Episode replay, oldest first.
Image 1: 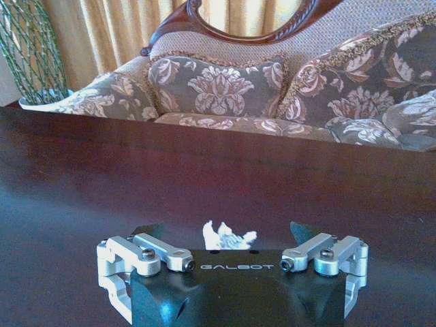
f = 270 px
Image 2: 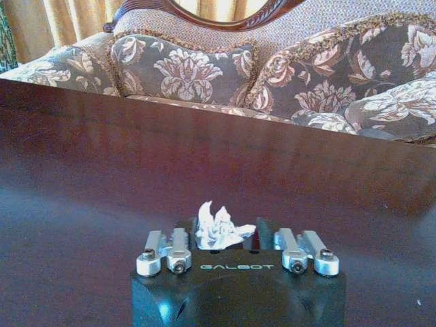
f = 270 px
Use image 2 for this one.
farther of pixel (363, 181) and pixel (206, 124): Pixel (206, 124).
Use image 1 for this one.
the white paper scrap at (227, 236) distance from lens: 24.8 centimeters.
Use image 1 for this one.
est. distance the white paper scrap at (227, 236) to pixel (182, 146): 17.8 centimeters.
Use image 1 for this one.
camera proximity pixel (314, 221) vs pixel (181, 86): Pixel (314, 221).
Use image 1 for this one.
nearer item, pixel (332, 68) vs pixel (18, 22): Pixel (332, 68).
